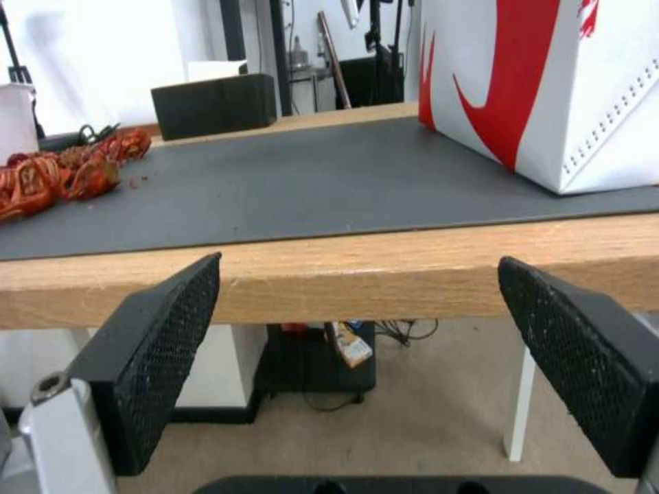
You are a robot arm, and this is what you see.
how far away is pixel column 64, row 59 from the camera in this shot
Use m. 0.804
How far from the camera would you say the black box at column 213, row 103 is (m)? 0.649
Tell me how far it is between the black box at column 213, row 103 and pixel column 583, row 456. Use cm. 117.0
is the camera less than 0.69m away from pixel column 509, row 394 nope
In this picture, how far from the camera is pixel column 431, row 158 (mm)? 295
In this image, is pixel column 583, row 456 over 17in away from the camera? yep
